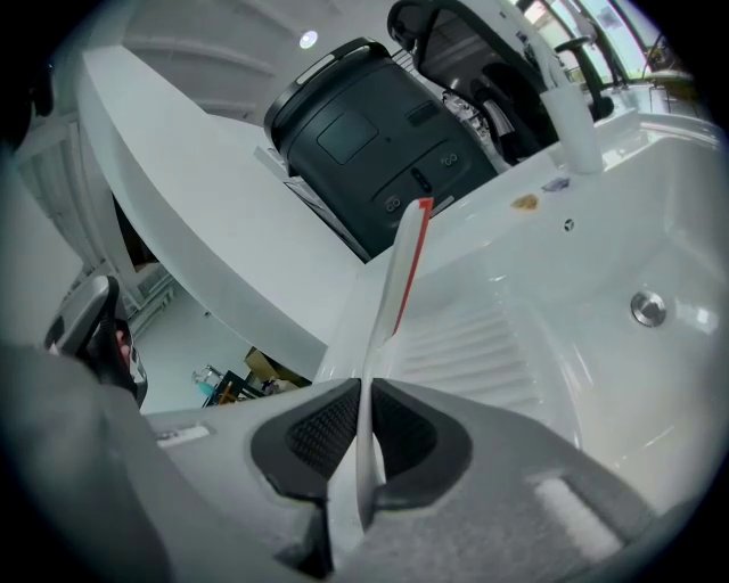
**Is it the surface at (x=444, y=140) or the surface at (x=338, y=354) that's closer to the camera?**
the surface at (x=338, y=354)

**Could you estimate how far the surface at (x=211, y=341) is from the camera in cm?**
~257.9 centimeters

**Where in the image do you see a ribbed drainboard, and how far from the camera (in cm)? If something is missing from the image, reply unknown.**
(x=467, y=343), 15.3 centimeters

